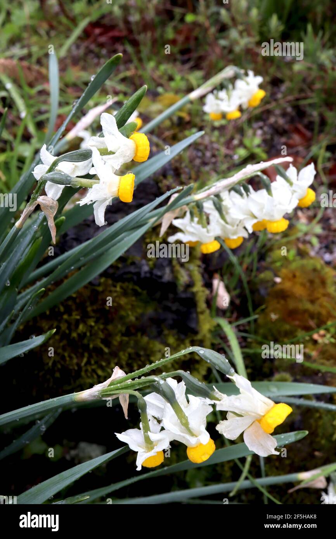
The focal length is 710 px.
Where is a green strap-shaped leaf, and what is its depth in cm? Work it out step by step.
Location: (189, 464)
Endpoints: (82, 495), (307, 432)
Apparent size = √((307 − 82)² + (495 − 432)²) = 234 px
Physical size ≈ 16.0 cm
Depth = focal length × physical size ÷ apparent size = 710 × 16.0 ÷ 234 = 48.5 cm
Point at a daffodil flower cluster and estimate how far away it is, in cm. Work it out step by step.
Location: (194, 422)
Endpoints: (115, 434), (290, 411)
Apparent size = √((290 − 115)² + (434 − 411)²) = 177 px
Physical size ≈ 10.1 cm
Depth = focal length × physical size ÷ apparent size = 710 × 10.1 ÷ 177 = 40.5 cm
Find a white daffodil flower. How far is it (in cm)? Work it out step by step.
Location: (193, 417)
Endpoints: (166, 380), (209, 456)
Apparent size = √((209 − 166)² + (456 − 380)²) = 87 px
Physical size ≈ 5.0 cm
Depth = focal length × physical size ÷ apparent size = 710 × 5.0 ÷ 87 = 40.8 cm
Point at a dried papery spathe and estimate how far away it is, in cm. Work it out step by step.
Location: (103, 385)
Endpoints: (75, 395), (127, 393)
Apparent size = √((127 − 75)² + (395 − 393)²) = 52 px
Physical size ≈ 3.0 cm
Depth = focal length × physical size ÷ apparent size = 710 × 3.0 ÷ 52 = 41.0 cm
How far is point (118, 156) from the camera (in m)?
0.407
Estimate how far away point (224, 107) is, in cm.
71.0
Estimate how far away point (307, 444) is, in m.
0.640
